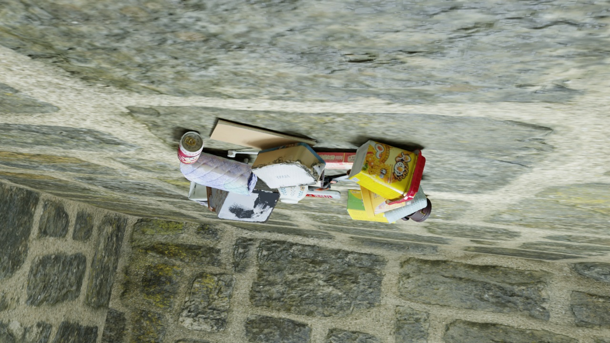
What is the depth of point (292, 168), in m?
0.954
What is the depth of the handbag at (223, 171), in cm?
116.9
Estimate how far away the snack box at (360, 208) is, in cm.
146.9
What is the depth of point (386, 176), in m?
0.858
